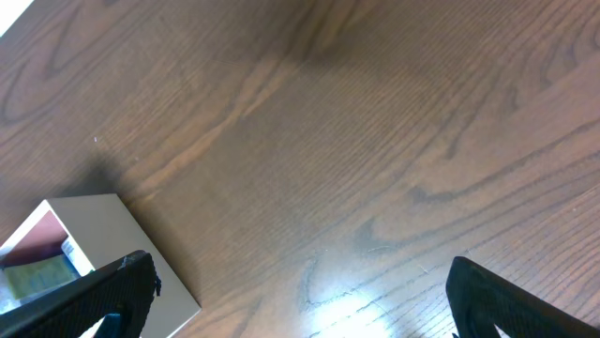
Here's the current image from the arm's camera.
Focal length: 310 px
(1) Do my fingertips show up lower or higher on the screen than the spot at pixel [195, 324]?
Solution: Higher.
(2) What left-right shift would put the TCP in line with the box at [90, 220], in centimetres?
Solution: Left: 23.0 centimetres.
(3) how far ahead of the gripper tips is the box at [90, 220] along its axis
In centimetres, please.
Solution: 20.6 centimetres.
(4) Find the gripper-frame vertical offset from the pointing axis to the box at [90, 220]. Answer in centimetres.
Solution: Down: 12.0 centimetres.
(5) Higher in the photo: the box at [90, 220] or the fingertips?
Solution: The box at [90, 220].
